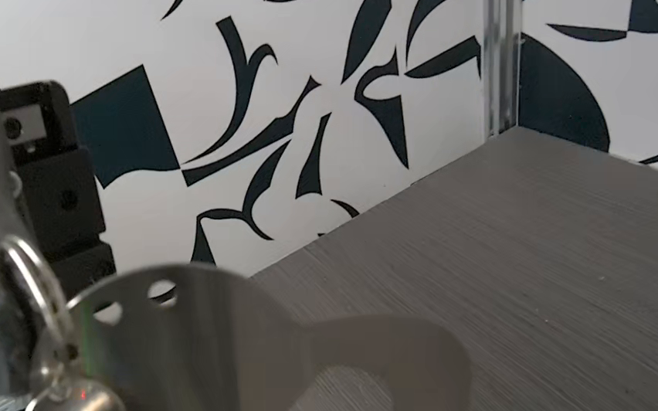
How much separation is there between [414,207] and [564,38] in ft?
0.834

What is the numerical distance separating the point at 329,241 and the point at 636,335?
1.119 ft

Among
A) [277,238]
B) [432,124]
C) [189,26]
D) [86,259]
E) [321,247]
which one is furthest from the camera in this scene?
[432,124]

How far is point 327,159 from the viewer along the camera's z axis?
820 mm

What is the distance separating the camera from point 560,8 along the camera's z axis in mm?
813

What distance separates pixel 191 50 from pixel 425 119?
37.8cm

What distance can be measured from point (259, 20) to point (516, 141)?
39.8 centimetres

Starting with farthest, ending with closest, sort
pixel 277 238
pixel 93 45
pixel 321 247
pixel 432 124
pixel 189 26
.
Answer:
pixel 432 124, pixel 277 238, pixel 321 247, pixel 189 26, pixel 93 45

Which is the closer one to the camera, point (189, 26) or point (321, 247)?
point (189, 26)

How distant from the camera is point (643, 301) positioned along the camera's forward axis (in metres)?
0.589

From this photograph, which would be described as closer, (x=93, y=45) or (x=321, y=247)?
(x=93, y=45)

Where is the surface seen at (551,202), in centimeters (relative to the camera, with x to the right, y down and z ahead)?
(24.6, 0.6, 74.1)

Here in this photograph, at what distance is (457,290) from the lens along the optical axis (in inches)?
25.21

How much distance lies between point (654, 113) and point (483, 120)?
0.720 ft

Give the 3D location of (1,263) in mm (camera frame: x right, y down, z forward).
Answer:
(-63, 9, 89)

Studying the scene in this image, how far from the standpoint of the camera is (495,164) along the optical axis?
0.833 meters

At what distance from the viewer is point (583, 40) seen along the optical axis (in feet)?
2.631

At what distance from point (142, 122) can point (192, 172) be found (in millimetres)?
97

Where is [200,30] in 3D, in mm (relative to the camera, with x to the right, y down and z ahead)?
(-159, -198, 660)

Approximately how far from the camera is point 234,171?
74.8 centimetres

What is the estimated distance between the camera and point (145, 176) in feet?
2.227

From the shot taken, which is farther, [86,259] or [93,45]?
[93,45]

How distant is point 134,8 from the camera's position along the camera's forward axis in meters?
0.607
